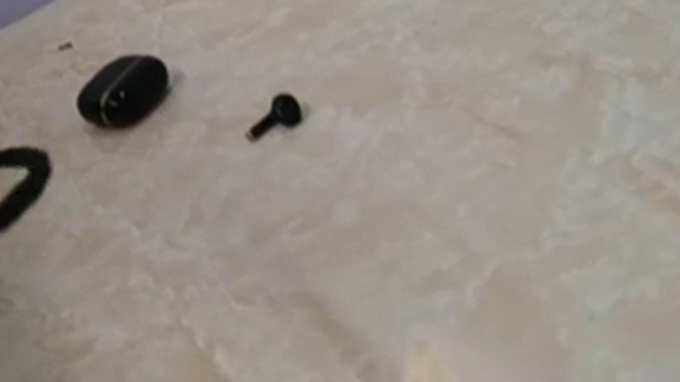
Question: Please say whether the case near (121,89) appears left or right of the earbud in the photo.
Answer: Left.

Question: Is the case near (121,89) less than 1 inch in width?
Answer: No.

